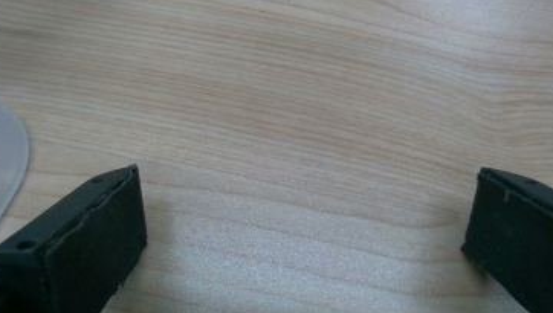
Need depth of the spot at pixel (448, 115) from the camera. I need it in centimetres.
The camera is 12 cm from the spot at pixel (448, 115).
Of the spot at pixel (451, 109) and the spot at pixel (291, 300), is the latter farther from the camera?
no
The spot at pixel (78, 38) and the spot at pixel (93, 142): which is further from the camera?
It's the spot at pixel (78, 38).
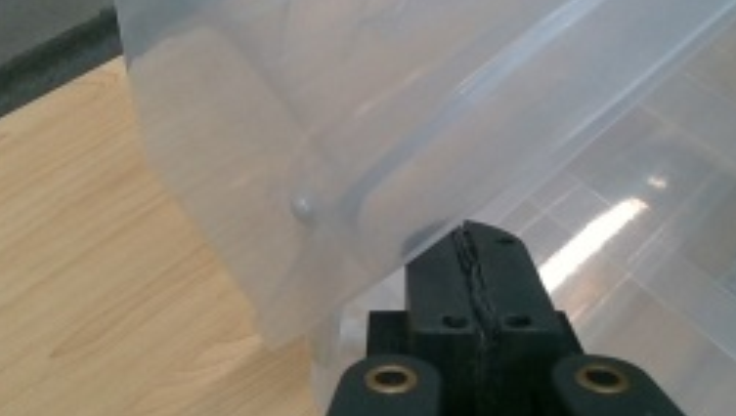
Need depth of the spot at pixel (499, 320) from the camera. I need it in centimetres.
The camera is 8 cm from the spot at pixel (499, 320).
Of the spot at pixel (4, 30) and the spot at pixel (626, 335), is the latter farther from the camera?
no
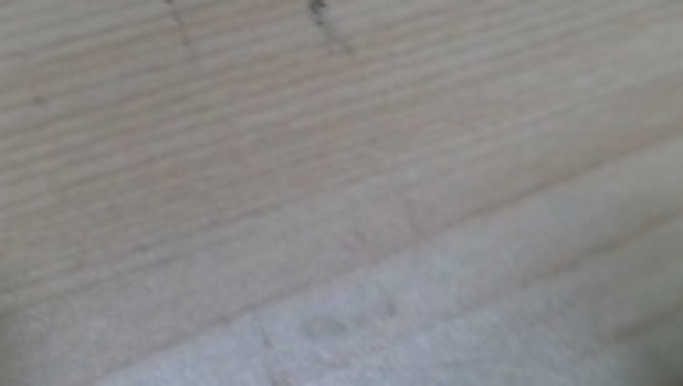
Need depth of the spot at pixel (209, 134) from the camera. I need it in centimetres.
The camera is 11 cm from the spot at pixel (209, 134).
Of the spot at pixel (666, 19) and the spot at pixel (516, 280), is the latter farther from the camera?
no
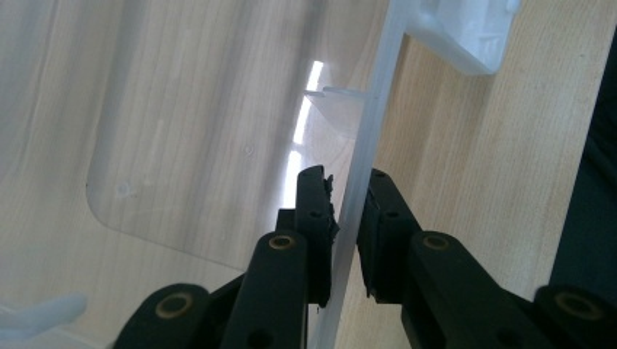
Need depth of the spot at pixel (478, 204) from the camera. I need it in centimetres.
The camera is 17 cm from the spot at pixel (478, 204).
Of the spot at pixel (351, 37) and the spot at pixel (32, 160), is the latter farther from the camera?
yes
